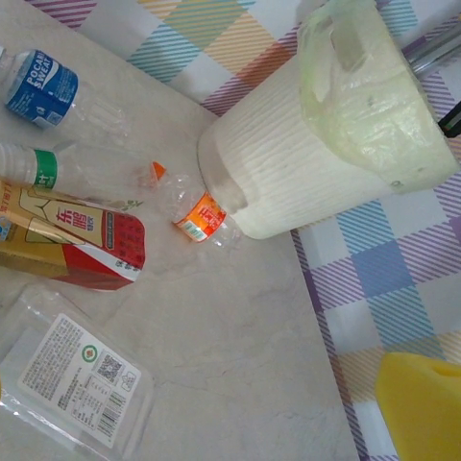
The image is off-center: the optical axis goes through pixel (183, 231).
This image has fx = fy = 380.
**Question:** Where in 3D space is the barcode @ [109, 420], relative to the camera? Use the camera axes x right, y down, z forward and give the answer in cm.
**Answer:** (-5.4, 13.5, 26.9)

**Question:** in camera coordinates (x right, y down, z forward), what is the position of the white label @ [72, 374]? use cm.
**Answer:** (-7.8, 10.0, 26.5)

